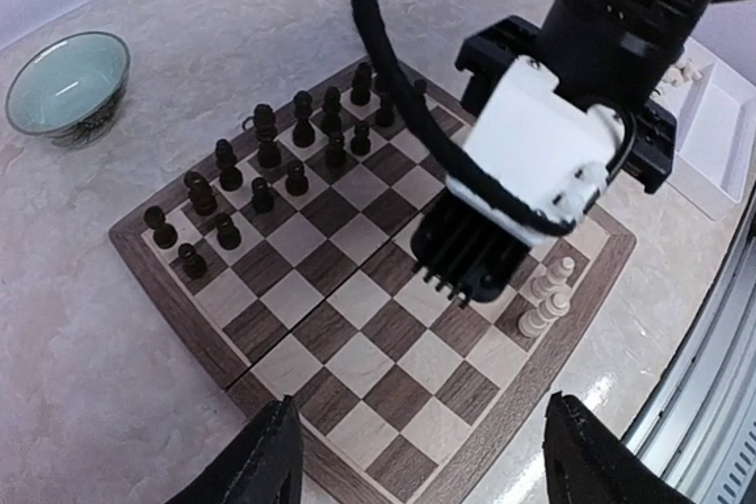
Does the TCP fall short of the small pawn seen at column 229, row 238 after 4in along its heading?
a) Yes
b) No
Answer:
a
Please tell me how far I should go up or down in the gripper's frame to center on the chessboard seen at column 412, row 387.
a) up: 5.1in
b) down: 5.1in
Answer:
b
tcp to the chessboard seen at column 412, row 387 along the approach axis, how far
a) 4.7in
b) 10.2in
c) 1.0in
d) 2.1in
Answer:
a
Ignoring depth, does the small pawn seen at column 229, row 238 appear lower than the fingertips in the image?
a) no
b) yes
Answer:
a
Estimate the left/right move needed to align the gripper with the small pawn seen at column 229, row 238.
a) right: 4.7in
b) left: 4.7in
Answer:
b
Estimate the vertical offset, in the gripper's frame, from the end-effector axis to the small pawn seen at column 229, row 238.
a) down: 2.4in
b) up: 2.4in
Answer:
a
